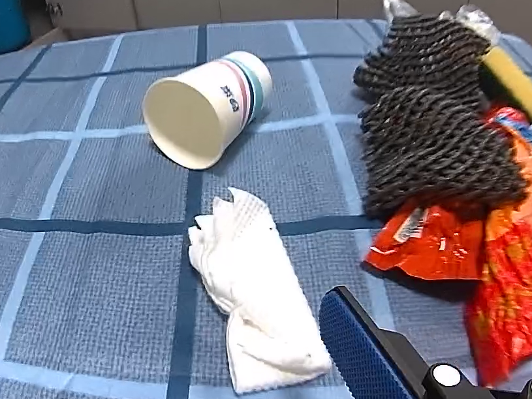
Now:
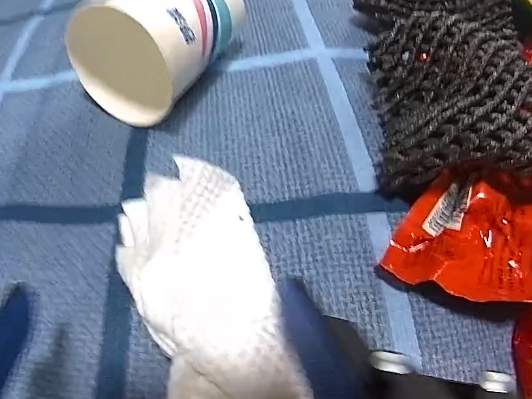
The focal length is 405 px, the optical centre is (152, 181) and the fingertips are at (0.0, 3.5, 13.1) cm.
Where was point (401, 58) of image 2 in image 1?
[384, 122]
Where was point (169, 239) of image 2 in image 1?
[227, 238]
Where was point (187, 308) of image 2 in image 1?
[238, 281]
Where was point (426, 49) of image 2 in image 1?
[401, 116]
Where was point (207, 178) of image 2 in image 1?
[249, 202]
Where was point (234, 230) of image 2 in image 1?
[266, 236]
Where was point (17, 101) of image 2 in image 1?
[94, 146]
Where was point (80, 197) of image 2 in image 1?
[154, 217]
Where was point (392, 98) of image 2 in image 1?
[376, 152]
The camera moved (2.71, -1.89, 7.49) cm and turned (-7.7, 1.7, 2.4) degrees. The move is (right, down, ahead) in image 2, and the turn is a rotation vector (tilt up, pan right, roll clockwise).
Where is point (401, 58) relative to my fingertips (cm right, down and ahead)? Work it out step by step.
In image 1: (384, 122)
Lens distortion: too large to triangulate
Depth by eye ≈ 16.4 cm
Right of the camera ≈ 12.2 cm
Down from the camera ≈ -6.0 cm
Offset = (right, down, depth) − fingertips = (12.2, -6.0, 16.4) − (0.0, 3.5, 13.1) = (12.2, -9.5, 3.3) cm
Between the fingers? no
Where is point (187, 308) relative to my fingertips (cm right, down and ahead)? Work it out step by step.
In image 1: (238, 281)
Lens distortion: small
With the camera's turn undone = (238, 281) rotated by (7.7, -1.7, -2.4) degrees = (227, 221)
Shift in y = 221 − 308 = -87 px
Pixels from centre = 221 − 181 = 40 px
Depth = (focal length × move down − pixels from centre × move ahead) ÷ shift = (405 × (-1.89) − 40 × 7.49) ÷ (-87) = (-765.45 − 299.6) ÷ (-87) = -1065.05 ÷ (-87) = 12.2 cm
Right of the camera ≈ 1.1 cm
Down from the camera ≈ 4.0 cm
Offset = (right, down, depth) − fingertips = (1.1, 4.0, 12.2) − (0.0, 3.5, 13.1) = (1.1, 0.5, -0.9) cm
Between the fingers? yes
